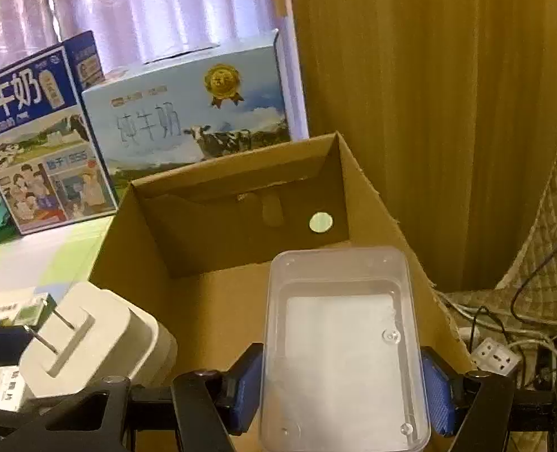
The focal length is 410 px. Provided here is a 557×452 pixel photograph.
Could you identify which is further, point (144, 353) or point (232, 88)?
point (232, 88)

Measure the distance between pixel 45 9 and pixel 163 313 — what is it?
4.690 ft

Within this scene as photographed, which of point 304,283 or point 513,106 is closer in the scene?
point 304,283

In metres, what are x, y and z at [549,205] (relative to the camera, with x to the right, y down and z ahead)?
(0.479, -0.043, 0.638)

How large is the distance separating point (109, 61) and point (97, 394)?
1.573 m

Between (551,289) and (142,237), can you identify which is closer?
(142,237)

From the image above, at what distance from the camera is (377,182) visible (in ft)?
2.483

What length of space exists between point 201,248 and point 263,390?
33.5 centimetres

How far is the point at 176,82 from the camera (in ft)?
1.690

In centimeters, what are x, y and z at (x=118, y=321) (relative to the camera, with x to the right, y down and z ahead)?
(-6.3, 3.6, 15.4)

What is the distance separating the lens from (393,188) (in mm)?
764

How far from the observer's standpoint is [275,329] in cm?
13.7

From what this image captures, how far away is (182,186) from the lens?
0.404 meters

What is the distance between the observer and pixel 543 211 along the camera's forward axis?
65.8 cm

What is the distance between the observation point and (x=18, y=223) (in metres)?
0.635

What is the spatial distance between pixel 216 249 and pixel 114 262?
0.461 feet

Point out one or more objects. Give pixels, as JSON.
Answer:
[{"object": "clear case", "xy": [343, 354]}]

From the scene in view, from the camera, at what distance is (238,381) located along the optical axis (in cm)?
10.5
